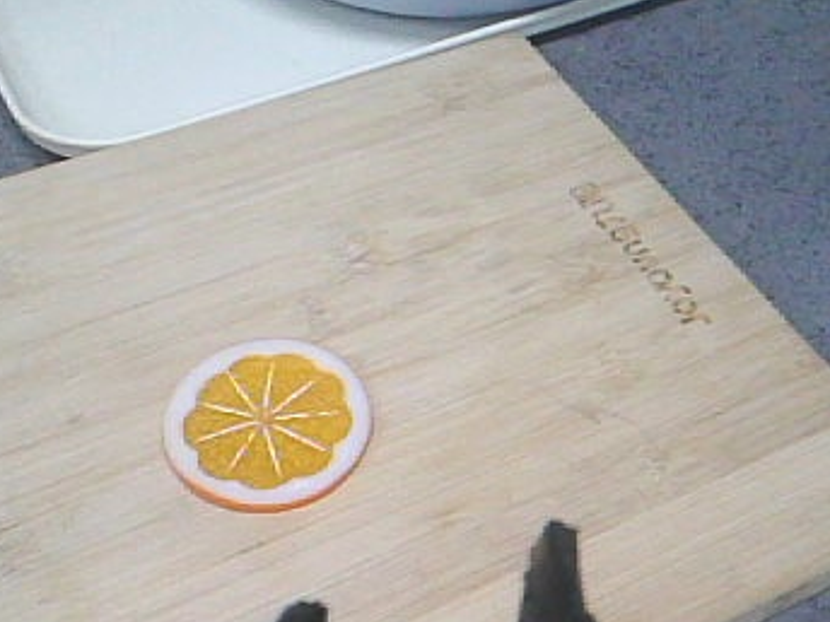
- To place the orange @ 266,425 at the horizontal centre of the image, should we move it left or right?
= right
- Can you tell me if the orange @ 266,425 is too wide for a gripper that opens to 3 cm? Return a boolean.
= true
